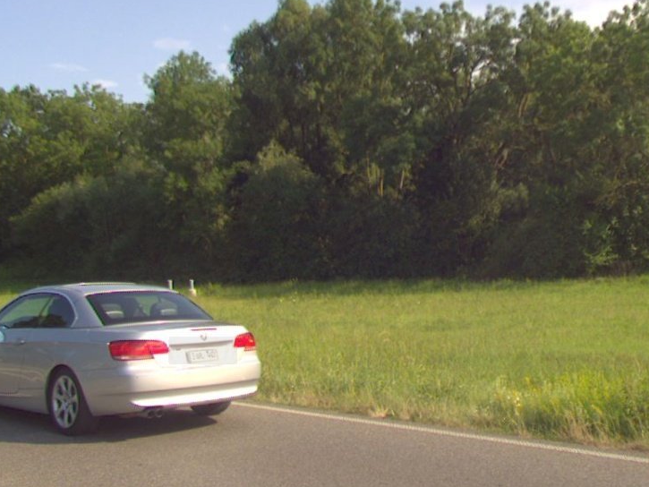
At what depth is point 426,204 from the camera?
53.7 metres

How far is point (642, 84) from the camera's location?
1477 inches

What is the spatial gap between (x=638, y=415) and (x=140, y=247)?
63092 mm

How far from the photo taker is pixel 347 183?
64.0m

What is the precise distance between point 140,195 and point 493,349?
6140cm

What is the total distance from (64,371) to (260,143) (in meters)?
55.0

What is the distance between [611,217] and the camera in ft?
140

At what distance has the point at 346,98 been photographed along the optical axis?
195 feet

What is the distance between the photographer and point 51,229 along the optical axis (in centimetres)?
7813

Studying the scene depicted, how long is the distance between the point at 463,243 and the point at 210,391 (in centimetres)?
4274

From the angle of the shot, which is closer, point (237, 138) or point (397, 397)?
point (397, 397)

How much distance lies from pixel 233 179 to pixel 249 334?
52.3 m

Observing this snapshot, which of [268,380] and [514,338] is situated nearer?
[268,380]

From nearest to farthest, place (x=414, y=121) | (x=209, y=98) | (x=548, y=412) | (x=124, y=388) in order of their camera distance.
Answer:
1. (x=124, y=388)
2. (x=548, y=412)
3. (x=414, y=121)
4. (x=209, y=98)

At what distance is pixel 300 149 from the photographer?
228ft

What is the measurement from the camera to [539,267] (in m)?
44.7

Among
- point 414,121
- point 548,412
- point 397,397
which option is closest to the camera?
point 548,412

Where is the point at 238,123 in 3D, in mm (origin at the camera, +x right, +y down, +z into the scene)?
(-5547, -7655, 59936)

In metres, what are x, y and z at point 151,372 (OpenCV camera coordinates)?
(-1.35, 0.99, 7.12)

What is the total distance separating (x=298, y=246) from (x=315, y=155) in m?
9.78

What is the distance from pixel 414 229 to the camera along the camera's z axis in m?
50.7

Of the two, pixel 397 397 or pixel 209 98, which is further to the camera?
pixel 209 98

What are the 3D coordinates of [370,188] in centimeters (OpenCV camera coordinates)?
(319, -362, 6074)
